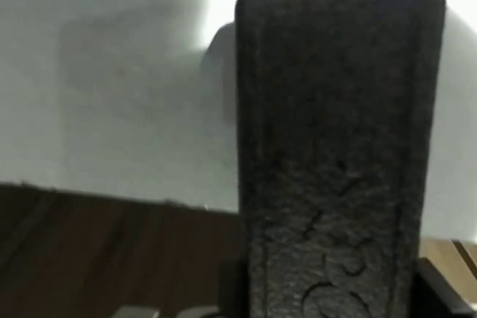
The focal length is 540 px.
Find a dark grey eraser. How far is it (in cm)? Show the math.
Location: (338, 120)
Edges: (238, 196), (423, 193)
Span in the image = √((423 - 238)² + (196 - 193)²) = 185 px
Real span ≈ 4.9 cm
Depth = focal length · real span / span in the image = 540 · 4.9 / 185 = 14.3 cm
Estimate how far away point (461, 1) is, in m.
0.176
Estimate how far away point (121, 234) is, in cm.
51.7
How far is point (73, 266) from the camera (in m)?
0.463
